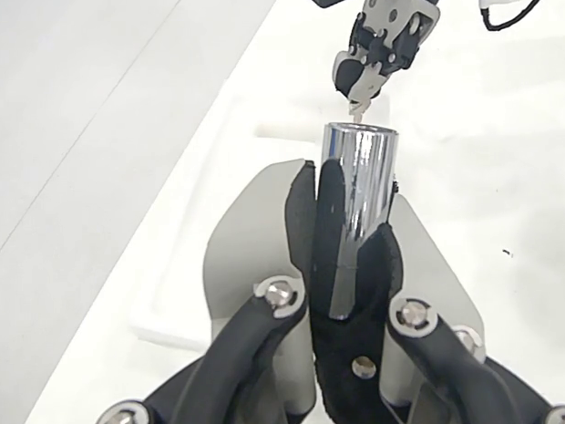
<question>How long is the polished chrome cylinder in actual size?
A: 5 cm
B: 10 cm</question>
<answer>A</answer>
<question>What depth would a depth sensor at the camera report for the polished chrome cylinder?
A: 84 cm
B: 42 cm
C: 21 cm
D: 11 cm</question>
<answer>D</answer>
